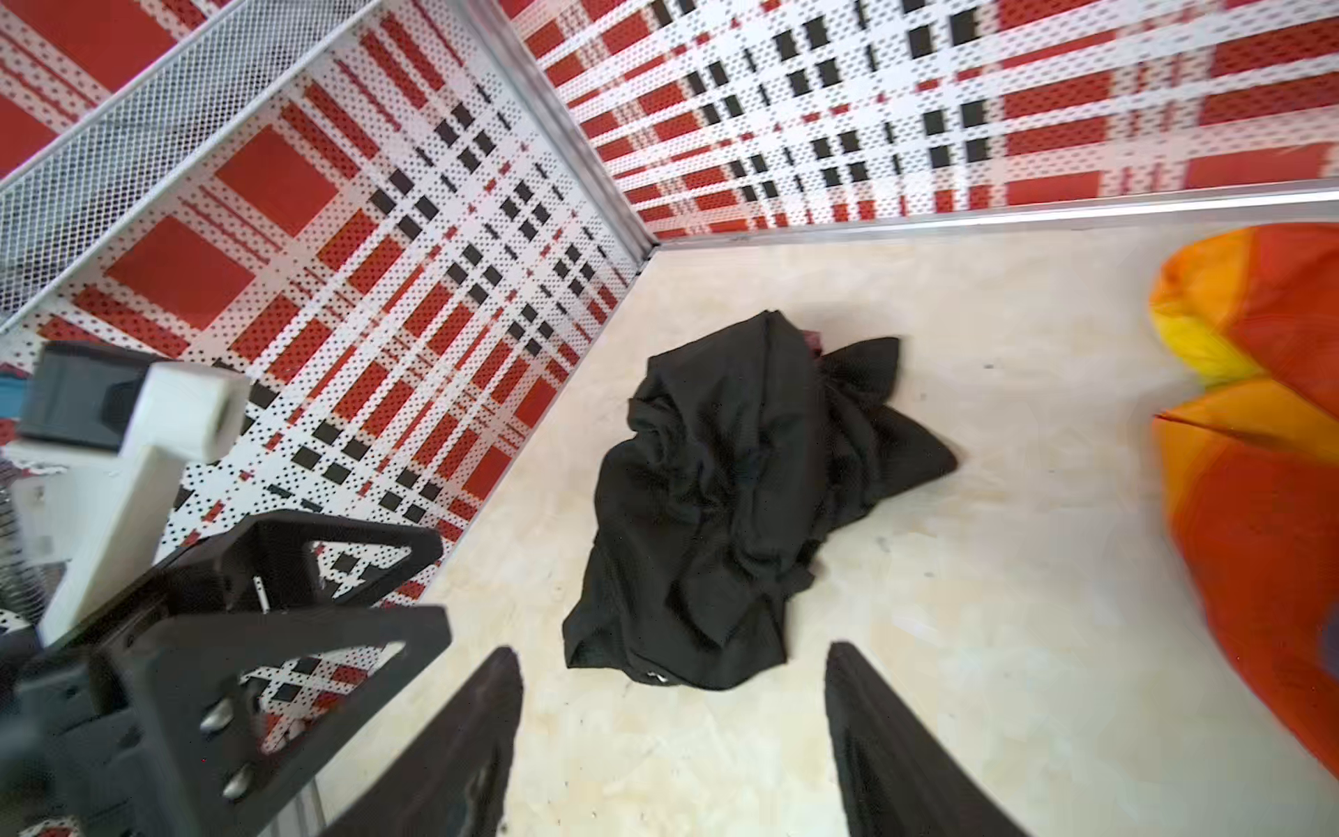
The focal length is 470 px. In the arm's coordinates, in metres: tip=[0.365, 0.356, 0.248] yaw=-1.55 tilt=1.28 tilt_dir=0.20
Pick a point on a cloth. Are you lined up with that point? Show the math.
Cloth: pixel (731, 508)
Where the gripper would land if lowered vertically: (898, 802)
Error right in the picture ≈ -0.049 m
Error up in the picture ≈ 0.144 m
Picture right, in the arm's axes = (cos(yaw), sin(yaw)) = (cos(-1.55), sin(-1.55)) = (0.021, -1.000)
Picture up, in the arm's axes = (-sin(yaw), cos(yaw)) = (1.000, 0.021)
Move = error right × picture right + error up × picture up = -0.049 × (0.021, -1.000) + 0.144 × (1.000, 0.021) = (0.143, 0.052) m
New position = tip + move = (0.365, 0.356) + (0.143, 0.052) = (0.508, 0.408) m
Distance to move = √(0.143² + 0.052²) = 0.152 m
Lined up (within 0.02 m)? 0.152 ≥ 0.02, so no
